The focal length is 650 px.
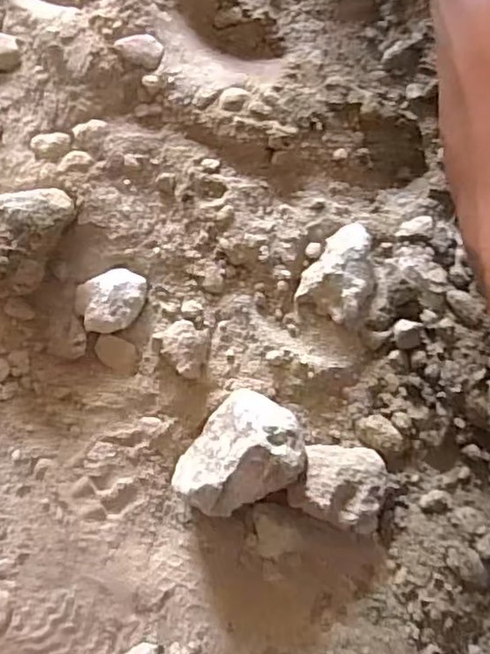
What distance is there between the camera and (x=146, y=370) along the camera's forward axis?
52.0 cm

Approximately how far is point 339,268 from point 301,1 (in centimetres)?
24.4

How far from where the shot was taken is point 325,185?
1.757ft

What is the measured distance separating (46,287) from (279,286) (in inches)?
7.57

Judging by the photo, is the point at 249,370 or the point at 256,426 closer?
the point at 256,426

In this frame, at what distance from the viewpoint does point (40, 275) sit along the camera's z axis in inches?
19.72

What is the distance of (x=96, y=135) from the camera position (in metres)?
0.518

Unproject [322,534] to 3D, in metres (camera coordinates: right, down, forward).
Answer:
(0.060, 0.159, 0.518)

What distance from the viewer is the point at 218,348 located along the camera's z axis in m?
0.522

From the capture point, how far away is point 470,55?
10.66 inches

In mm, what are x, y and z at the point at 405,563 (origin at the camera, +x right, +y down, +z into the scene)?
(121, 175, 505)

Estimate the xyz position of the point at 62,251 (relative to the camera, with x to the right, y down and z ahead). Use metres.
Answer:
(-0.148, -0.063, 0.521)

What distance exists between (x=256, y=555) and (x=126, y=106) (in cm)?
37.5

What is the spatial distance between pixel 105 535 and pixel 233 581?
0.105 m

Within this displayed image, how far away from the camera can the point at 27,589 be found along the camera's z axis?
19.95 inches

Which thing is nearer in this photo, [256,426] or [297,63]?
[256,426]

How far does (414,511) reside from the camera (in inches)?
19.91

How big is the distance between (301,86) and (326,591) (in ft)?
1.324

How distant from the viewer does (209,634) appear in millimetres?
508

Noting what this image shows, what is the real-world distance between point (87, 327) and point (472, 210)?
33.6 cm

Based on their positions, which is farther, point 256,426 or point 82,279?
point 82,279
